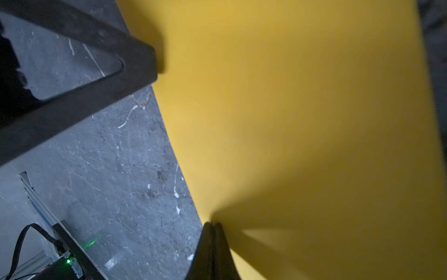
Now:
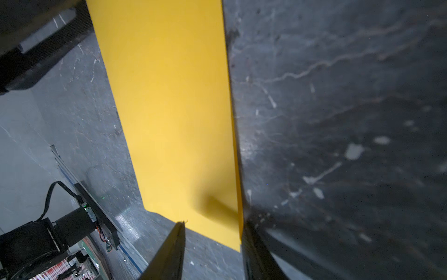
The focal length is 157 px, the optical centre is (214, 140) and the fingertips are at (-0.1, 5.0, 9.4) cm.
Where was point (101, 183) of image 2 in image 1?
[100, 236]
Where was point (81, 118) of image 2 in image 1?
[86, 161]
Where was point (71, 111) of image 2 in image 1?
[69, 149]
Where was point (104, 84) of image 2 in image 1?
[144, 136]
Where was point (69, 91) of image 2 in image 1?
[73, 128]
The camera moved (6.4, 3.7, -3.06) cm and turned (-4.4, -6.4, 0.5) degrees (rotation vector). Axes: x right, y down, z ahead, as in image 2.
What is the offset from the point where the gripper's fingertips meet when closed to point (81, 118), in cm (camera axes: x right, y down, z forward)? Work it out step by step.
Same point in image 1: (86, 161)
Lens distortion: small
Corrected for the turn = (86, 161) rotated by (4.4, 6.4, -0.5) degrees = (114, 149)
Disparity in x = 114 - 81 = 33 px
Pixels from centre = 114 - 214 = -100 px
Depth = (focal length * move right - pixels from centre * move ahead) / disparity = (157 * 6.4 - (-100) * (-3.06)) / 33 = (1004.8 - 306) / 33 = 698.8 / 33 = 21.2 cm
Right of the camera ≈ -17.9 cm
Down from the camera ≈ -2.7 cm
Offset = (right, down, depth) - fingertips = (-17.9, -2.7, 21.2) - (-0.1, 5.0, 9.4) = (-17.8, -7.7, 11.8) cm
Is that point where the fingertips would close? no
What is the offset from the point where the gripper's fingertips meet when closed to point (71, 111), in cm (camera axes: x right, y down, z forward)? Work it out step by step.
Same point in image 1: (69, 149)
Lens distortion: small
Corrected for the turn = (69, 149) rotated by (4.4, 6.4, -0.5) degrees = (99, 138)
Disparity in x = 99 - 71 = 28 px
Pixels from centre = 99 - 214 = -115 px
Depth = (focal length * move right - pixels from centre * move ahead) / disparity = (157 * 6.4 - (-115) * (-3.06)) / 28 = (1004.8 - 351.9) / 28 = 652.9 / 28 = 23.3 cm
Right of the camera ≈ -21.2 cm
Down from the camera ≈ -4.0 cm
Offset = (right, down, depth) - fingertips = (-21.2, -4.0, 23.3) - (-0.1, 5.0, 9.4) = (-21.1, -9.0, 13.9) cm
Is that point where the fingertips would close? no
